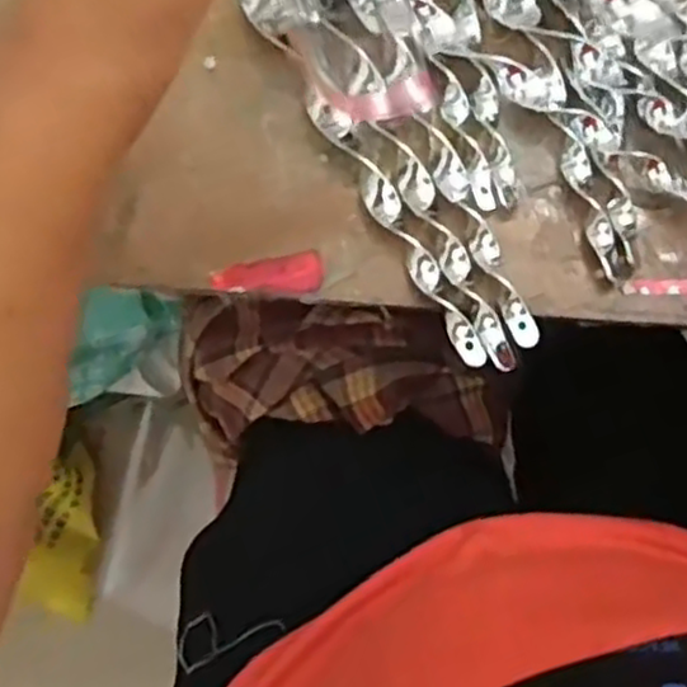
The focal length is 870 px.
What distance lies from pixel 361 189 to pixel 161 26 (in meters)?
0.166

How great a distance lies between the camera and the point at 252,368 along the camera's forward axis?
1.629 ft

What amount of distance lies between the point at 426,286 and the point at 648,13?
150 millimetres

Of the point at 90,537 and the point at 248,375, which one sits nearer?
the point at 248,375

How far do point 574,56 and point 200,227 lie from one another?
18.7cm

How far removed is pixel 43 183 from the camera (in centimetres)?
23.1

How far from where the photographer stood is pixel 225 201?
39.8cm

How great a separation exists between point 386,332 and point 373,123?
12.0cm

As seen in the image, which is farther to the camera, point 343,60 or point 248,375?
point 248,375

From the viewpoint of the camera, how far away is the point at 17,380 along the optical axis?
0.239 meters

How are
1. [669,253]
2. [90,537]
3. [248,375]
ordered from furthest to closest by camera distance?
[90,537] → [248,375] → [669,253]

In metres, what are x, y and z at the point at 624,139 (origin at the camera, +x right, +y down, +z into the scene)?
(0.128, -0.093, 0.381)

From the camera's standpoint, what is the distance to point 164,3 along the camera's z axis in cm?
23.0

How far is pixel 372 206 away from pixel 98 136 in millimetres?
166

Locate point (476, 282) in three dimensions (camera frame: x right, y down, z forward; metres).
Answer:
(0.059, -0.027, 0.372)

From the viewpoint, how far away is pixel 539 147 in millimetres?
385

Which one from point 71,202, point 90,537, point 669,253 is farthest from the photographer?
point 90,537

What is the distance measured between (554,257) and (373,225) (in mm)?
82

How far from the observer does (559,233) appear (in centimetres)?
38.0

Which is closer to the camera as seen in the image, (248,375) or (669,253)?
(669,253)

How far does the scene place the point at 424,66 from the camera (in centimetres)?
38.8

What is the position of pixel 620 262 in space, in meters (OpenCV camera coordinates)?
(0.122, -0.036, 0.369)

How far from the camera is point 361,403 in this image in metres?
0.462
